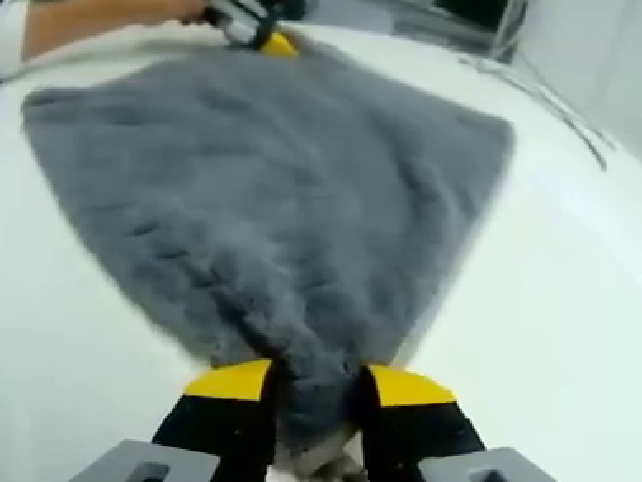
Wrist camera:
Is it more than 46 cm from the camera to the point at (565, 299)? no
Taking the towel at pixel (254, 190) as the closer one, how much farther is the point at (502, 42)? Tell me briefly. About 190.5 cm further away.
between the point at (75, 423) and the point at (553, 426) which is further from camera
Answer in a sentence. It's the point at (553, 426).
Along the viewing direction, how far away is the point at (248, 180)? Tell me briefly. 18.1 cm, roughly.
